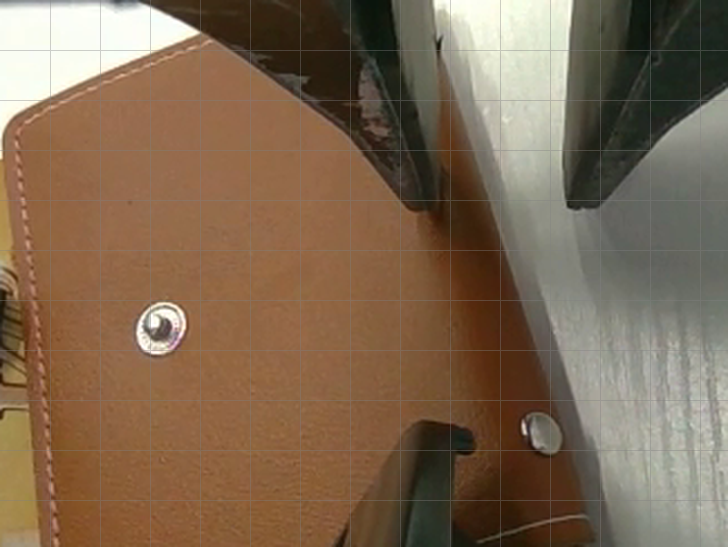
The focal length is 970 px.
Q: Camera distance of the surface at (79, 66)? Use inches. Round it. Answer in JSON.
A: {"result_in": 10}
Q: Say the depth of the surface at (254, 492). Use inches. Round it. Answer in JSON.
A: {"result_in": 6}
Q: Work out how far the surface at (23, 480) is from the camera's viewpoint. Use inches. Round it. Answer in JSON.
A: {"result_in": 6}
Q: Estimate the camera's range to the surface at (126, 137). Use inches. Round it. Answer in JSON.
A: {"result_in": 7}
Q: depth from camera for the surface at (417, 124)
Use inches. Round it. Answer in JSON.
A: {"result_in": 4}
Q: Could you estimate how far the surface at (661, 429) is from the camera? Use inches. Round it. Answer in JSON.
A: {"result_in": 5}
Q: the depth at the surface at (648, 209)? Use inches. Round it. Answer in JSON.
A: {"result_in": 6}
